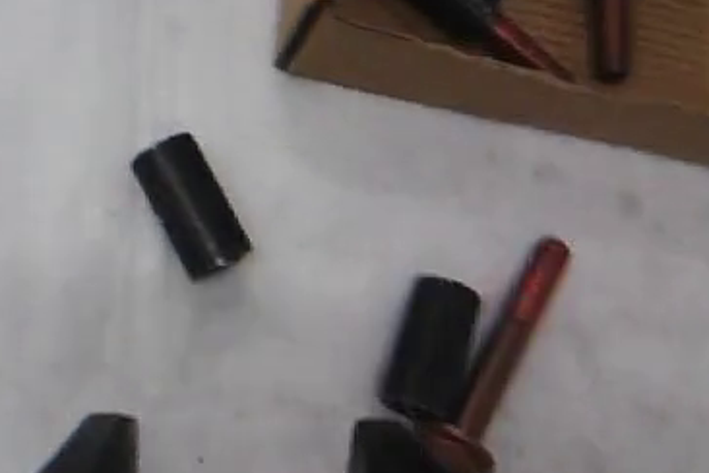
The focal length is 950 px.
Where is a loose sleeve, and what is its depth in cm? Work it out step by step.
Pixel: (190, 206)
Endpoints: (157, 144), (225, 268)
Apparent size = √((225 - 157)² + (268 - 144)²) = 141 px
True size ≈ 3.6 cm
Depth = focal length × true size / apparent size = 950 × 3.6 / 141 = 24.3 cm
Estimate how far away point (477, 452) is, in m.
0.234
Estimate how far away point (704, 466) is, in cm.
26.7
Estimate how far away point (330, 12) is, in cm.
23.4
